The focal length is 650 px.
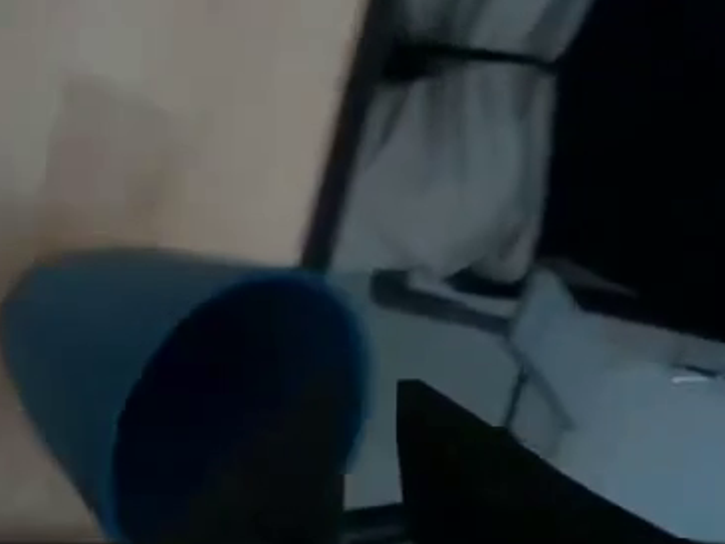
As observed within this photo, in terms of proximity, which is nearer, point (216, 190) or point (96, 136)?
point (96, 136)

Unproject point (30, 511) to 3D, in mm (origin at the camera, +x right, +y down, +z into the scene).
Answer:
(-122, 88, 223)

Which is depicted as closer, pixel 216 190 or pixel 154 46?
pixel 154 46

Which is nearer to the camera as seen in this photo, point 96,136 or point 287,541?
point 287,541

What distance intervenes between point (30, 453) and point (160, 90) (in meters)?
0.144

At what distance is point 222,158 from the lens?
272mm

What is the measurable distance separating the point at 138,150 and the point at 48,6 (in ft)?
0.185

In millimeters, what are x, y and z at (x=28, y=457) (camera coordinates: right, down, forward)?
(-121, 67, 221)

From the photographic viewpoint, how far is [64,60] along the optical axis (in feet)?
0.708

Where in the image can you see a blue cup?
[194, 401]

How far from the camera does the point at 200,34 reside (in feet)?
0.841

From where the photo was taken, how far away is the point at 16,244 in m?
0.210

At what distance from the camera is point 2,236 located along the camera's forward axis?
206 mm

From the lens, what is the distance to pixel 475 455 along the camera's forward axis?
0.250 feet

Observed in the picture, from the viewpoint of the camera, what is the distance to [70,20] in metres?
0.215

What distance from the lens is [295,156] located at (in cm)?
30.5

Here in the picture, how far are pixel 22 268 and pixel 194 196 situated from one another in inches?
2.96

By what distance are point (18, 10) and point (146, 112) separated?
5.5 cm
